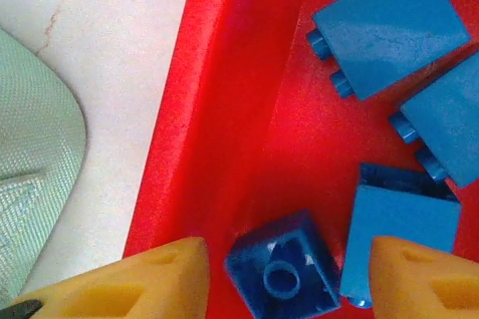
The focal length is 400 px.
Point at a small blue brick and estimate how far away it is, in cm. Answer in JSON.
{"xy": [283, 270], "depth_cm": 13.9}
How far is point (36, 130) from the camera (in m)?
0.149
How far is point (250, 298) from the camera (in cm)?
13.7
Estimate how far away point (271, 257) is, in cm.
13.7
